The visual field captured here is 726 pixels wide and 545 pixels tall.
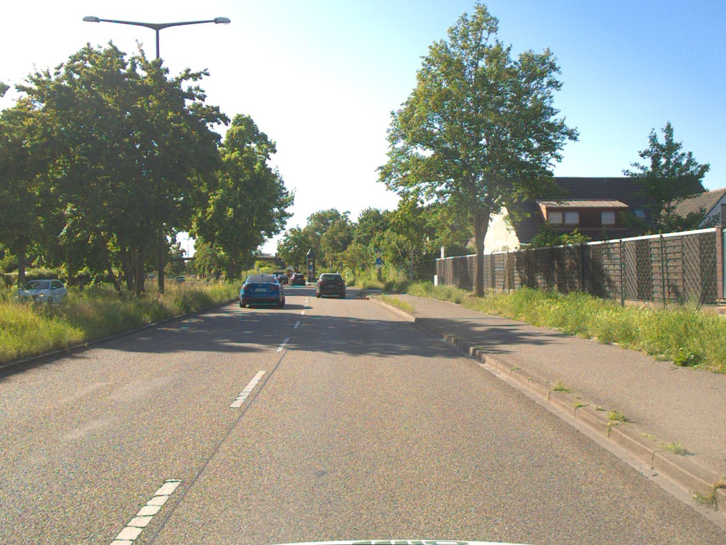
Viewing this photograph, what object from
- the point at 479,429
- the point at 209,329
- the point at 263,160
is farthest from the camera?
the point at 263,160

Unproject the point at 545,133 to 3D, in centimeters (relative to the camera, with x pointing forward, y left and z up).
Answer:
(3030, -756, 549)

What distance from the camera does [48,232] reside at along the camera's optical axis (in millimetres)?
54405

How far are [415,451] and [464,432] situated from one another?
833mm

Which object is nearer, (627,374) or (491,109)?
(627,374)

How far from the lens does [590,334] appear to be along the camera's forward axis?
48.4ft

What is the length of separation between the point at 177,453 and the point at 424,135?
956 inches

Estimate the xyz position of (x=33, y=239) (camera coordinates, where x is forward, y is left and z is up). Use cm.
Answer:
(5496, 2460, 233)

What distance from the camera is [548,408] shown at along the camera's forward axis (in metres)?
8.35

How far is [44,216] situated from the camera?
54.7 metres

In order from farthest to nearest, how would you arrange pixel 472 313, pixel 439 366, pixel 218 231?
pixel 218 231 → pixel 472 313 → pixel 439 366

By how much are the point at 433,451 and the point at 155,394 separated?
430 centimetres

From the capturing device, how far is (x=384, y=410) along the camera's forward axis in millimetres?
8345

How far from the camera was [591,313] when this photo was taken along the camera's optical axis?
52.9 ft

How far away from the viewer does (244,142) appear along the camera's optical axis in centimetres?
5723

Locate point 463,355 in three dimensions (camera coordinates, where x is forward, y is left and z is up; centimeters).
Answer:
(1392, -192, -151)

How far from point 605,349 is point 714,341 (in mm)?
2500

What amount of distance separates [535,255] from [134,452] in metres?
27.5

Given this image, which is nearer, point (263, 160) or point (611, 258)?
point (611, 258)

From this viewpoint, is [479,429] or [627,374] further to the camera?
[627,374]

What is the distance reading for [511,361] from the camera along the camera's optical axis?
1174 cm

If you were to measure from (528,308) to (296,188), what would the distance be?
183ft

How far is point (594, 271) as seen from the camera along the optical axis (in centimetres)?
2555
